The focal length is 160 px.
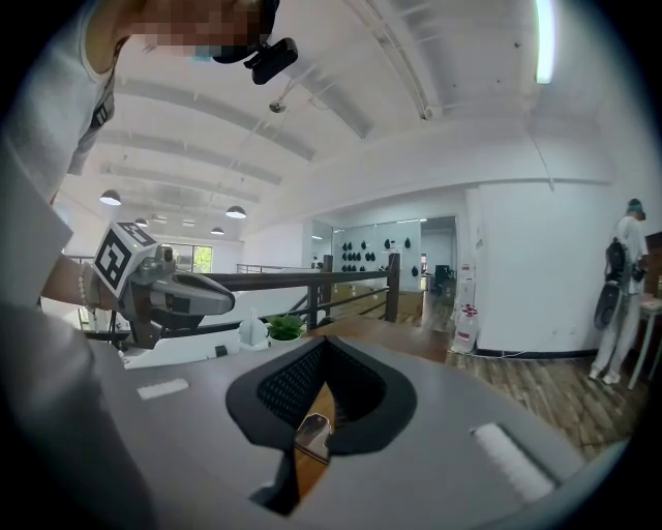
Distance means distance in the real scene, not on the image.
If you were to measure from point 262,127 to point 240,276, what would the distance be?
3089 millimetres

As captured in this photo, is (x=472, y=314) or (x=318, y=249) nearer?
(x=472, y=314)

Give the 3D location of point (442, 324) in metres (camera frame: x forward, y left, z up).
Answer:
(2.504, -2.164, -1.203)

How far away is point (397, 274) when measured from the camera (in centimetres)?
215.0

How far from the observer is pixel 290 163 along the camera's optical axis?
3363 mm

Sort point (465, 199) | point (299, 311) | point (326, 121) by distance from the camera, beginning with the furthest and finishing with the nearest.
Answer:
point (465, 199), point (326, 121), point (299, 311)

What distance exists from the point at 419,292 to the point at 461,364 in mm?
1987

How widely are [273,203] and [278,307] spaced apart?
3.521 metres

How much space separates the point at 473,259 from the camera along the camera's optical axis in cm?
217.0

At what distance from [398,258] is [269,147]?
3.352 metres

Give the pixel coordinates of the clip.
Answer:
(311,434)

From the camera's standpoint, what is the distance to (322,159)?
3.259m

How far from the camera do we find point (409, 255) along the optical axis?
145.73 inches

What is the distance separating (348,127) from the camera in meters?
2.231

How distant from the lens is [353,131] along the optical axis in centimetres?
232.2

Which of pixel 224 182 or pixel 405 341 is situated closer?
pixel 405 341

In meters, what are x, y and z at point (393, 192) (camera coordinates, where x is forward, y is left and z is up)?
(2.147, -0.967, 1.054)

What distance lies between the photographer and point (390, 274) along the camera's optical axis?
203.3 cm
